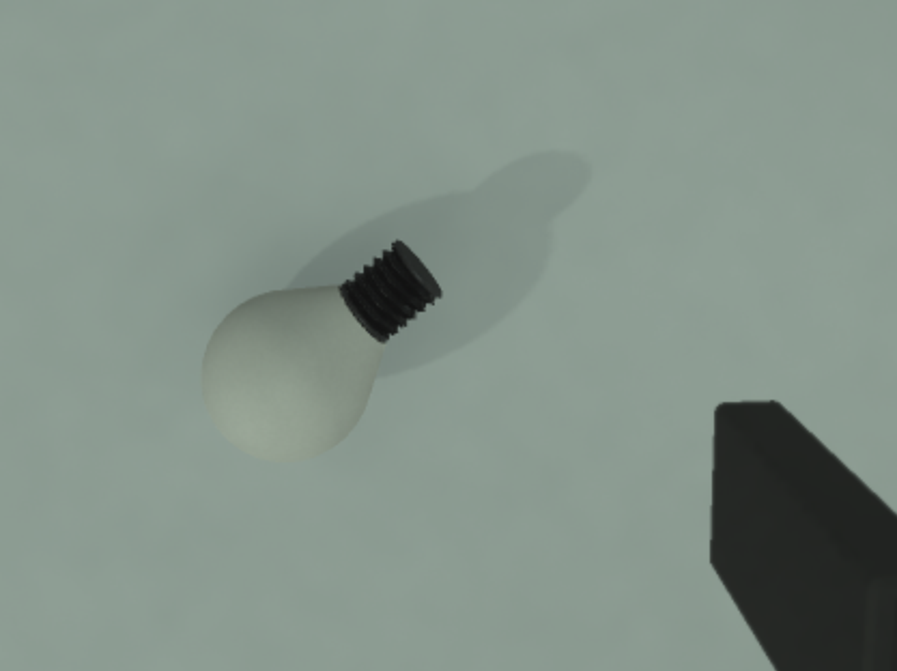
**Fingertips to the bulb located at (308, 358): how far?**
It measures 6 centimeters.

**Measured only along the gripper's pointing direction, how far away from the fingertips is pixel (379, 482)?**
About 9 centimeters, forward only.

